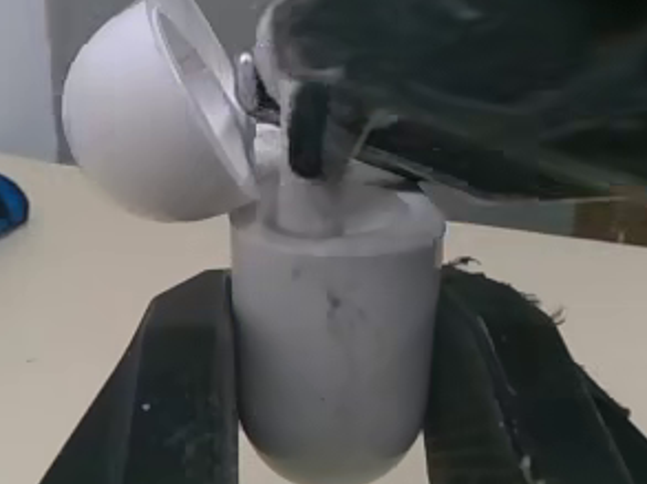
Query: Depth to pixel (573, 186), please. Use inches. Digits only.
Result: 2.7
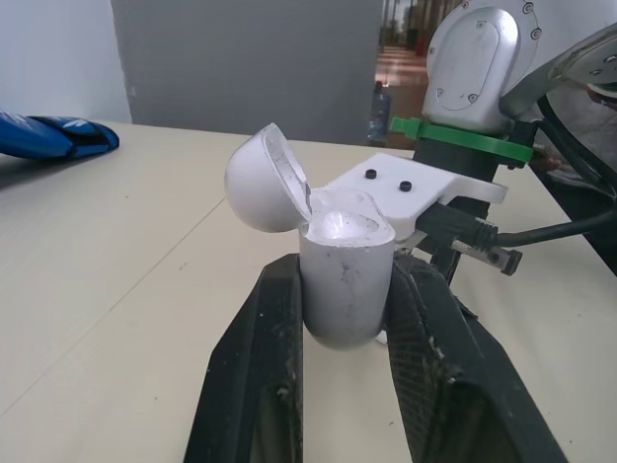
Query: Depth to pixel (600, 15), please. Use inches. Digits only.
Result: 6.4
